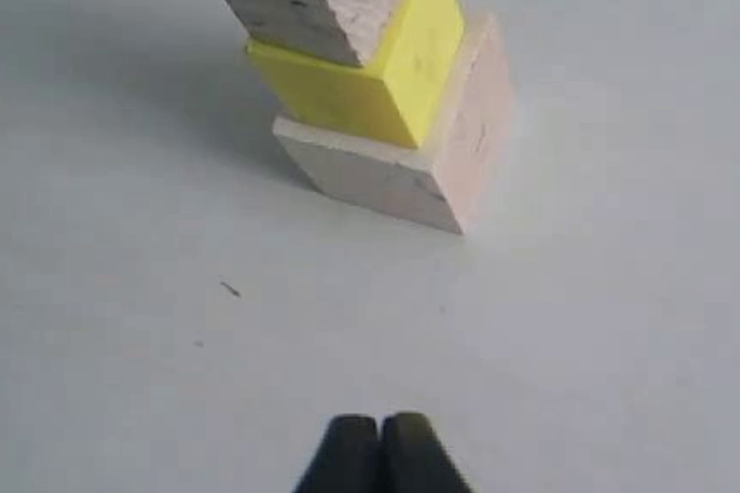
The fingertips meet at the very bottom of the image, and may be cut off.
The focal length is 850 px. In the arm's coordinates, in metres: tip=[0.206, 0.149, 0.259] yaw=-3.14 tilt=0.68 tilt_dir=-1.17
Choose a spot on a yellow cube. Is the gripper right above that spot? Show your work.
Yellow cube: at (384, 101)
Going straight down, the gripper lands at: (547, 478)
Error right in the image ≈ -0.045 m
Error up in the image ≈ 0.135 m
Image right, in the arm's axes = (cos(yaw), sin(yaw)) = (cos(-3.14), sin(-3.14)) = (-1.000, -0.002)
Image up, in the arm's axes = (-sin(yaw), cos(yaw)) = (0.002, -1.000)
Move = error right * image right + error up * image up = -0.045 * (-1.000, -0.002) + 0.135 * (0.002, -1.000) = (0.045, -0.135) m
Goal = tip + move = (0.206, 0.149) + (0.045, -0.135) = (0.251, 0.014) m
Length of the move = sqrt(0.045^2 + (-0.135)^2) = 0.142 m
Lined up (within 0.02 m)? 0.142 >= 0.02, so no
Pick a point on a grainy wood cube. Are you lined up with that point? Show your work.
Grainy wood cube: at (331, 16)
Going straight down, the gripper lands at: (547, 478)
Error right in the image ≈ -0.049 m
Error up in the image ≈ 0.142 m
Image right, in the arm's axes = (cos(yaw), sin(yaw)) = (cos(-3.14), sin(-3.14)) = (-1.000, -0.002)
Image up, in the arm's axes = (-sin(yaw), cos(yaw)) = (0.002, -1.000)
Move = error right * image right + error up * image up = -0.049 * (-1.000, -0.002) + 0.142 * (0.002, -1.000) = (0.049, -0.142) m
Goal = tip + move = (0.206, 0.149) + (0.049, -0.142) = (0.255, 0.007) m
Length of the move = sqrt(0.049^2 + (-0.142)^2) = 0.150 m
Lined up (within 0.02 m)? 0.150 >= 0.02, so no
